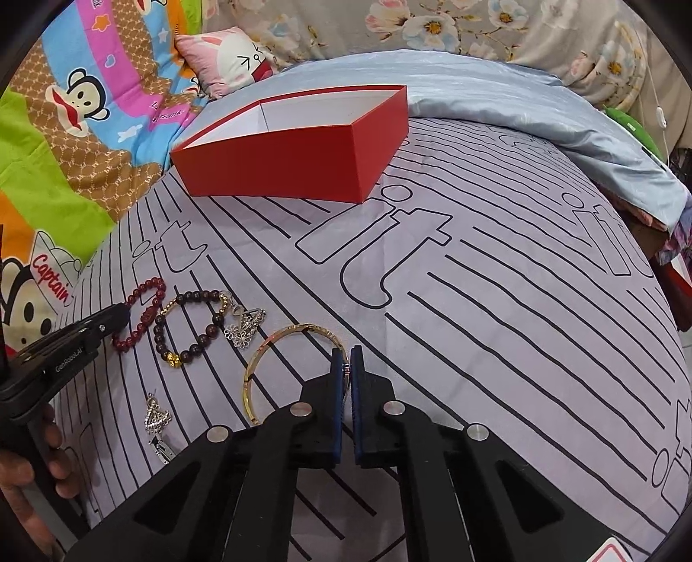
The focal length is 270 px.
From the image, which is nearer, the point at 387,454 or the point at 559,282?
the point at 387,454

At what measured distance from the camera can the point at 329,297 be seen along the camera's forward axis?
15.4 cm

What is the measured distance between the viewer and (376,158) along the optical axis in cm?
20.5

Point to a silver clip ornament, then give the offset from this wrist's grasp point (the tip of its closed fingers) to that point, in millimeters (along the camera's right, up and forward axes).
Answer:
(157,417), offset (-115, -40, -12)

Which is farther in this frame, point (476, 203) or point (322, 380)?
point (476, 203)

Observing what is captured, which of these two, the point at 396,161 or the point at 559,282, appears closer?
the point at 559,282

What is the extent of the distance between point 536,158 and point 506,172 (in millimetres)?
82

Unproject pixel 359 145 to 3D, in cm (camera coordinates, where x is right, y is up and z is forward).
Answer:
(0.8, 10.3, 16.9)

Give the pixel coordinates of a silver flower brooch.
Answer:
[245, 329]

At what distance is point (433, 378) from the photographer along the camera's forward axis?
117mm

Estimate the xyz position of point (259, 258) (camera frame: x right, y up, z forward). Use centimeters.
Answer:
(-6.2, 2.3, 18.2)

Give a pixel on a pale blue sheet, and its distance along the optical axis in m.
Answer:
(519, 100), 0.331 m

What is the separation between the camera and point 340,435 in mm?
70

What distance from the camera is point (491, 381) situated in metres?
0.11

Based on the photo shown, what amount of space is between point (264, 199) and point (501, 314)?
214 millimetres

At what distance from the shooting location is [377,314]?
0.468 ft

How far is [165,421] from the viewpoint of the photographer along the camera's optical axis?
4.56 inches

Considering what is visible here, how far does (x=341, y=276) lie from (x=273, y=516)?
135 mm

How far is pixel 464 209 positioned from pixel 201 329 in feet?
0.67

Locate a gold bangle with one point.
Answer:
[277, 342]

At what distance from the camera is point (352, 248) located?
0.17 meters
